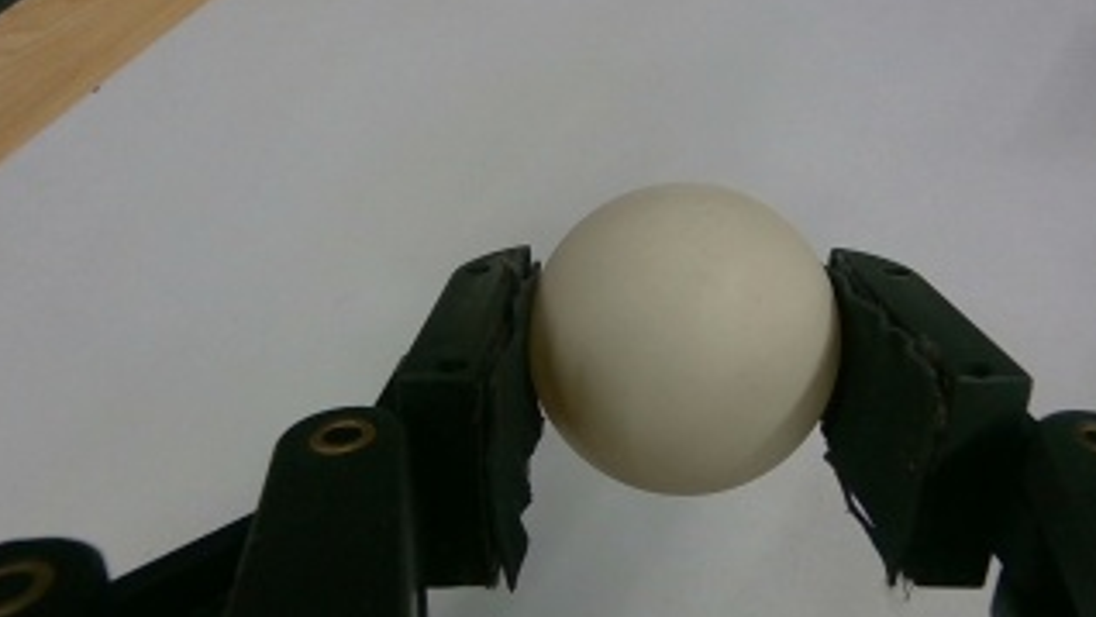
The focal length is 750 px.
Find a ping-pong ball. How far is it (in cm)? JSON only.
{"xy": [684, 322], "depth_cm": 7.2}
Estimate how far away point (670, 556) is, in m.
0.208
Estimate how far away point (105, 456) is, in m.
0.221
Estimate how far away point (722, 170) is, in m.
0.267
